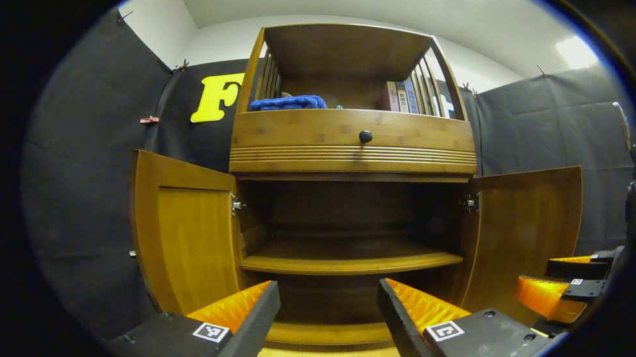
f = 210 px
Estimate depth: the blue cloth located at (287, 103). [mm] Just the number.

480

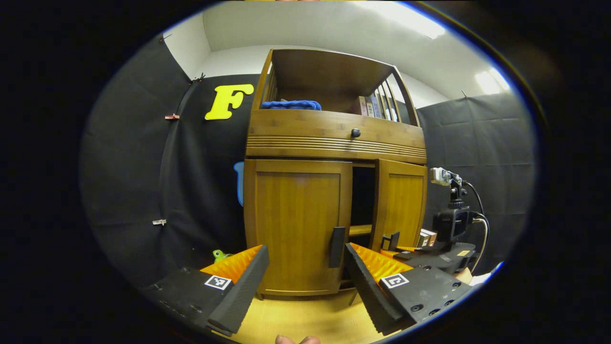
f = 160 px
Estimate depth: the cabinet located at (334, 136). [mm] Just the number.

390

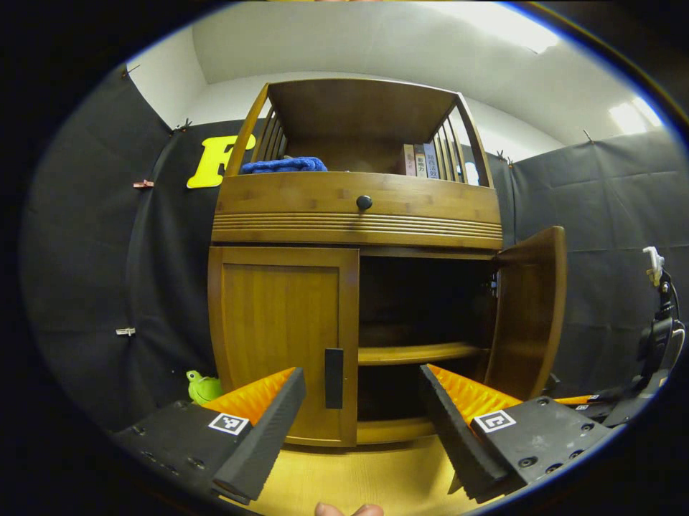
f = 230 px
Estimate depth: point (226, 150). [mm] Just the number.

846

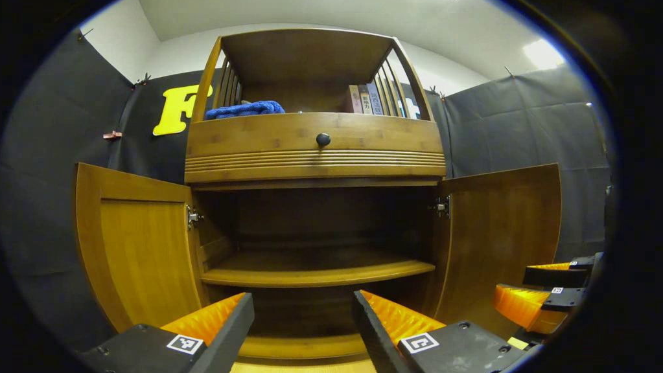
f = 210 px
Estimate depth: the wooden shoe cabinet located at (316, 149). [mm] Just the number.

394

